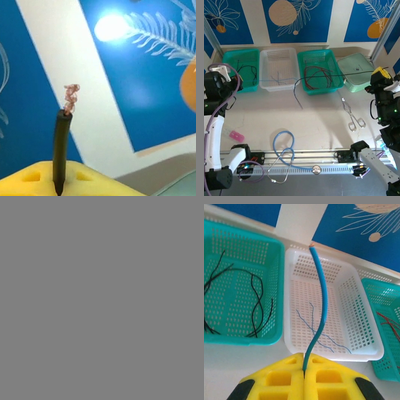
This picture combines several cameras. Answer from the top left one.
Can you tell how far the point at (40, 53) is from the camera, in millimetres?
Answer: 644
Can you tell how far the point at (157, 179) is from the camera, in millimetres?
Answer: 783
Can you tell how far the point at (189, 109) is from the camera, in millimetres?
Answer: 722
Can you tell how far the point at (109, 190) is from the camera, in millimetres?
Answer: 76
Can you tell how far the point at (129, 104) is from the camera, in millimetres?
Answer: 705
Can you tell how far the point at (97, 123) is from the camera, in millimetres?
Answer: 716
